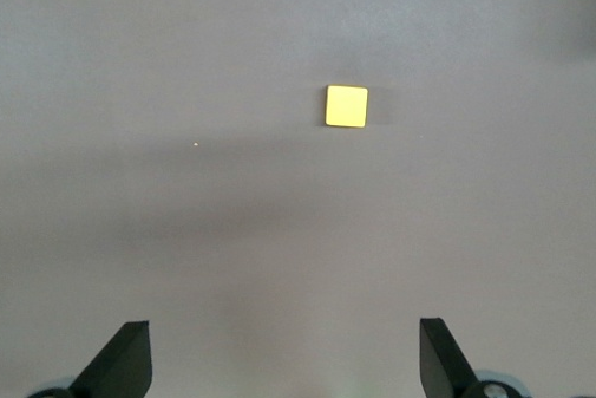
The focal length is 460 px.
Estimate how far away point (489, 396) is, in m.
0.103
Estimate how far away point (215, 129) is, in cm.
62.9
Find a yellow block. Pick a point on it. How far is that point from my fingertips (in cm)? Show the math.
Where the fingertips would meet: at (285, 327), depth ≈ 16.4 cm
Yellow block: at (345, 100), depth ≈ 57.4 cm
Ahead = object depth − fingertip depth = 57.4 − 16.4 = 41.0 cm
Right of the fingertips ≈ 4.8 cm
Down from the fingertips ≈ -13.5 cm
Distance = √(ahead² + right² + down²) = √(41.0² + 4.8² + (-13.5)²) = 43.4 cm
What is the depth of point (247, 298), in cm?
67.7
